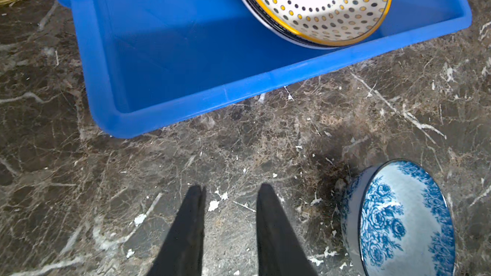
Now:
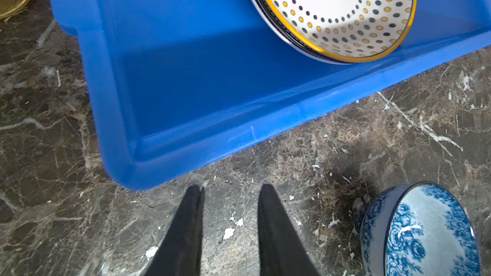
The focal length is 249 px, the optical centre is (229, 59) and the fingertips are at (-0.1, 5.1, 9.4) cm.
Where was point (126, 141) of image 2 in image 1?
[113, 100]
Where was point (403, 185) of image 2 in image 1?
[381, 163]
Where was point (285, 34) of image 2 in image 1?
[266, 19]
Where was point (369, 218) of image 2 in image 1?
[348, 194]
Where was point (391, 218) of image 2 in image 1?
[366, 190]
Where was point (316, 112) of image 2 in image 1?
[286, 80]
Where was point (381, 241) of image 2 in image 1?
[356, 212]
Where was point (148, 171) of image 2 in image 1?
[132, 121]
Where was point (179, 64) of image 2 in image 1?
[167, 48]
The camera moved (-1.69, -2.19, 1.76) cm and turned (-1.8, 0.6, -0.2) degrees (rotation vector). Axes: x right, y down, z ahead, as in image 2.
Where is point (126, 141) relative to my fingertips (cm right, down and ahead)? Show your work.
In image 1: (113, 100)
Lens distortion: small
Corrected for the turn = (113, 100) rotated by (1.8, -0.6, 0.2) degrees = (110, 92)
Parallax in y = 92 - 141 = -49 px
Pixels from centre = 92 - 59 = 33 px
Depth = (focal length × move down - pixels from centre × move ahead) / parallax = (249 × (-2.19) - 33 × 1.76) / (-49) = (-545.31 - 58.08) / (-49) = -603.39 / (-49) = 12.3 cm
Right of the camera ≈ -5.1 cm
Down from the camera ≈ 3.8 cm
Offset = (right, down, depth) - fingertips = (-5.1, 3.8, 12.3) - (-0.1, 5.1, 9.4) = (-5.0, -1.3, 2.9) cm
Between the fingers? no
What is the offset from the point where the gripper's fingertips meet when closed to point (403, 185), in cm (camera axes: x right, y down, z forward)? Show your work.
In image 1: (381, 163)
Lens distortion: small
Corrected for the turn = (381, 163) rotated by (1.8, -0.6, 0.2) degrees = (375, 154)
Parallax in y = 154 - 185 = -31 px
Pixels from centre = 154 - 59 = 95 px
Depth = (focal length × move down - pixels from centre × move ahead) / parallax = (249 × (-2.19) - 95 × 1.76) / (-31) = (-545.31 - 167.2) / (-31) = -712.51 / (-31) = 23.0 cm
Right of the camera ≈ 16.2 cm
Down from the camera ≈ 10.9 cm
Offset = (right, down, depth) - fingertips = (16.2, 10.9, 23.0) - (-0.1, 5.1, 9.4) = (16.3, 5.8, 13.6) cm
Between the fingers? no
